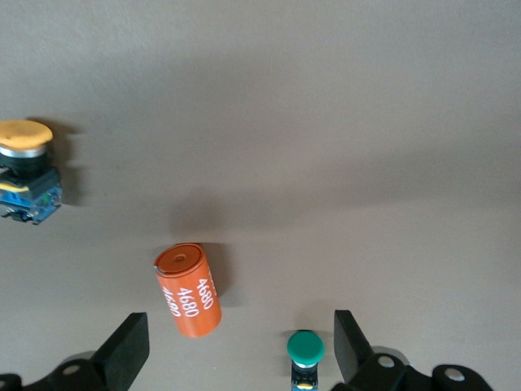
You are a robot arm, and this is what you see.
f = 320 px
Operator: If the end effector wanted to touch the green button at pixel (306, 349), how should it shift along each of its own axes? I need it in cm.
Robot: 5.5 centimeters right / 10.7 centimeters down / 15.0 centimeters forward
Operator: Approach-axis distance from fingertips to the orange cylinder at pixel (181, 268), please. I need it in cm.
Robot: 10.5 centimeters
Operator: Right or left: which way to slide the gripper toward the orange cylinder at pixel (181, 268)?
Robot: Left
